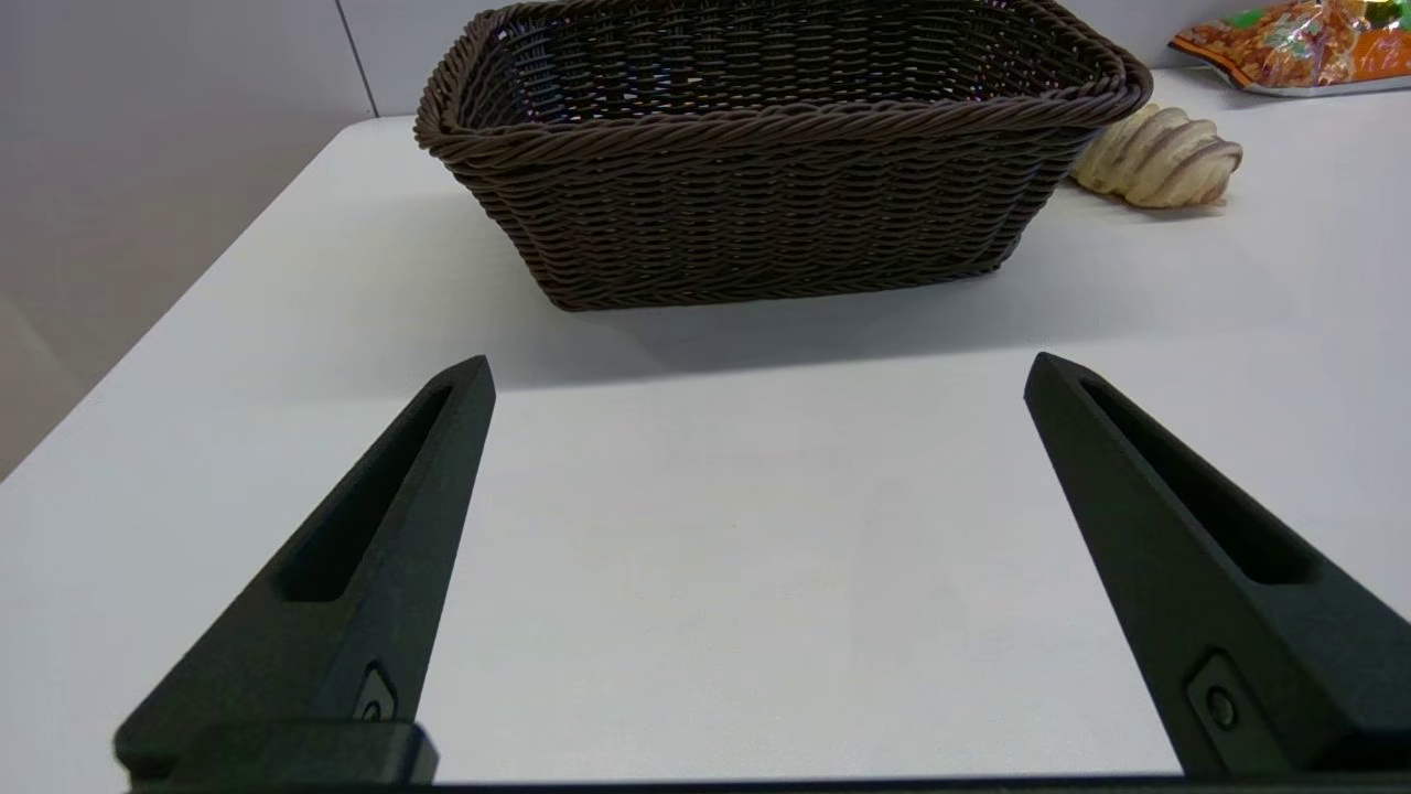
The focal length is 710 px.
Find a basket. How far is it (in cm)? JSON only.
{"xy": [712, 150], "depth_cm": 26.8}
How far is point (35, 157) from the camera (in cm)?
59.4
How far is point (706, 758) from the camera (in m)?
0.191
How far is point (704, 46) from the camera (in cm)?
42.2
